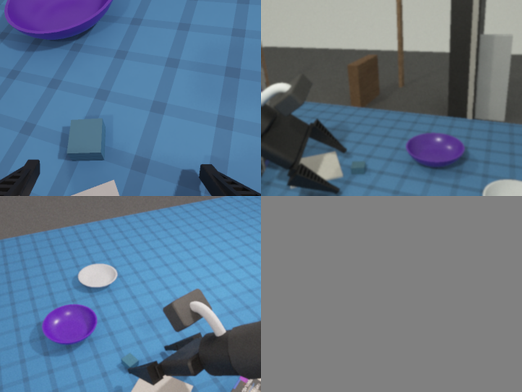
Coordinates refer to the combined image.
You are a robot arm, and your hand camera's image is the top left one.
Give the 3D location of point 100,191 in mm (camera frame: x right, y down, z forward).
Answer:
(-18, 53, 140)

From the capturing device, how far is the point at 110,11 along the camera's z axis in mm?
240

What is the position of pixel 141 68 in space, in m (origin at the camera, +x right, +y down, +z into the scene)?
(0.008, -0.023, 0.194)

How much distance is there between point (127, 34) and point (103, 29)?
2.4 centimetres

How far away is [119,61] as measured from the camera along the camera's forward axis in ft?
0.66

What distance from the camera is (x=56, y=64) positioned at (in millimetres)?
205

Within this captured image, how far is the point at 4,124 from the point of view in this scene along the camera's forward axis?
0.17 meters

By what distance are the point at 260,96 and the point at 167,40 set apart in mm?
80

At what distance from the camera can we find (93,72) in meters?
0.20

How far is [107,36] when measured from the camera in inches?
8.63

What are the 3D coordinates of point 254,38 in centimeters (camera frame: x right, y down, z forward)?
(9.4, -4.6, 20.1)

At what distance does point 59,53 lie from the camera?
21.3cm

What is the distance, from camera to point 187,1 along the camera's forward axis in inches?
9.27

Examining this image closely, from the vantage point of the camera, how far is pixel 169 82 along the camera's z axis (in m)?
0.18
